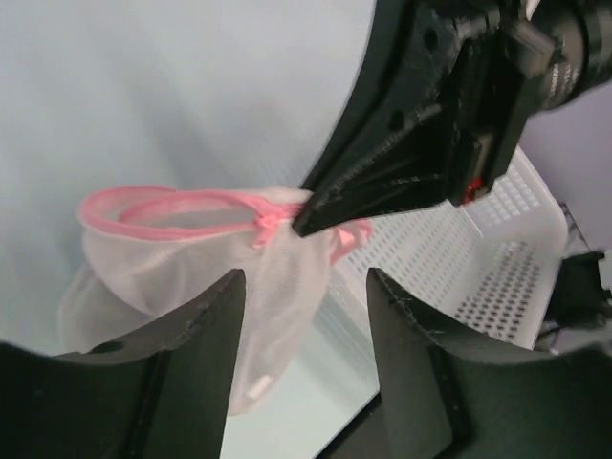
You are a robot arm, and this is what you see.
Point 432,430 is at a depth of 0.073 m.
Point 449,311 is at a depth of 0.471 m.
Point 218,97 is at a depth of 0.396 m.
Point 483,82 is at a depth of 0.142 m.
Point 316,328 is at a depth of 0.374 m.
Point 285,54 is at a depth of 0.465 m.
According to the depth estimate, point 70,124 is 0.314 m from the camera.
